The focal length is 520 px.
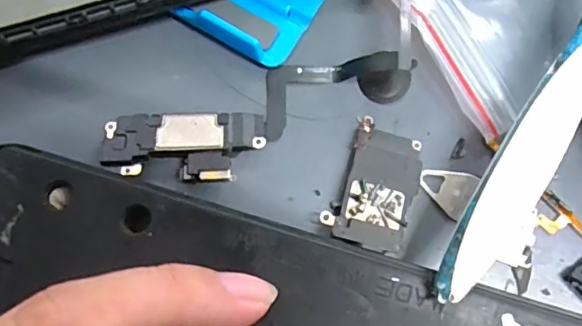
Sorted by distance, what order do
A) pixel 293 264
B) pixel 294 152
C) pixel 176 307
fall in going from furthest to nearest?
pixel 294 152, pixel 293 264, pixel 176 307

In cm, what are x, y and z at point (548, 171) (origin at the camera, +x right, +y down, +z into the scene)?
(6.4, 0.2, 13.0)

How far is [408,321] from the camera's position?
12.5 cm

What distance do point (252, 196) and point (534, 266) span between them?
81 millimetres

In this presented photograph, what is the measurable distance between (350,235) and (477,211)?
3.3 cm

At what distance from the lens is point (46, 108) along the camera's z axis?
0.152 m

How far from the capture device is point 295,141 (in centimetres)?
15.1

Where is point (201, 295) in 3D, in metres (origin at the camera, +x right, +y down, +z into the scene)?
(-0.019, 0.027, 0.109)

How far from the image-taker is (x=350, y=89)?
154 mm

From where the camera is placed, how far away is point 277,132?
0.151 meters

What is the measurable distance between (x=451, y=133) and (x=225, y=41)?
7.1 cm

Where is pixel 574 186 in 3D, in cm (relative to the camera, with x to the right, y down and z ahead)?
(8.2, 0.7, 15.1)

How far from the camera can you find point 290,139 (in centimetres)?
15.1

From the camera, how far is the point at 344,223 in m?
0.140

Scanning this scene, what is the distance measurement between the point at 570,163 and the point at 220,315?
10.9 cm

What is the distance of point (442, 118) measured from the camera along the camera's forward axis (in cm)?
15.4

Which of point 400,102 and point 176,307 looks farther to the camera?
point 400,102

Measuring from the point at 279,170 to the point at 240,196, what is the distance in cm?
1.3

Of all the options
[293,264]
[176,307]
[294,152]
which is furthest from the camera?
[294,152]

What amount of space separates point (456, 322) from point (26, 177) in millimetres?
110

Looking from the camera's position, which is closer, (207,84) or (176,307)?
(176,307)

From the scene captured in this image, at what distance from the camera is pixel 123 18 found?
14.5 cm

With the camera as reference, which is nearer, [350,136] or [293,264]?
[293,264]
